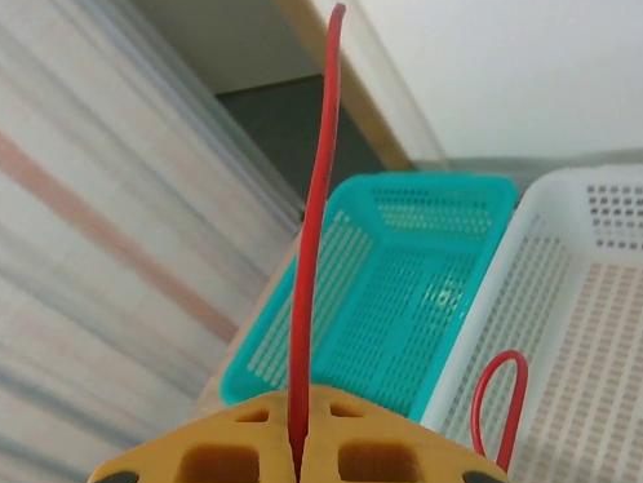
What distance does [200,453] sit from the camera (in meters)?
0.072

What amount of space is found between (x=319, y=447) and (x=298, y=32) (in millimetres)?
680

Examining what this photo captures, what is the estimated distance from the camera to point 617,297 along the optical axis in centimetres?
52.5

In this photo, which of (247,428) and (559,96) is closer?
(247,428)

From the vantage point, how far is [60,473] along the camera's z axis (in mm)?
702

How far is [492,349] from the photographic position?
0.483 m

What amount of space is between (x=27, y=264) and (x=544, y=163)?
0.689 m

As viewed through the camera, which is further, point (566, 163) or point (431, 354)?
point (566, 163)

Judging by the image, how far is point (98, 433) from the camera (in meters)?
0.738

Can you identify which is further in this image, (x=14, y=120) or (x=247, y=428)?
(x=14, y=120)

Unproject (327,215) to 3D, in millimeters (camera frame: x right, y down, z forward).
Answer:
(7, -37, 699)

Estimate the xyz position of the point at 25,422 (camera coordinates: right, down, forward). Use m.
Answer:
(-0.397, 0.243, 0.664)

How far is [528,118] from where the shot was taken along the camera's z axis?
619 mm

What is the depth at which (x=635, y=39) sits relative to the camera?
0.477 meters

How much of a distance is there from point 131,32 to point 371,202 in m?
0.410

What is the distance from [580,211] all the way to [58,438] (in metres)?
0.726

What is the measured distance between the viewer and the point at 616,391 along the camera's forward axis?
18.65 inches

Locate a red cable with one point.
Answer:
(307, 233)
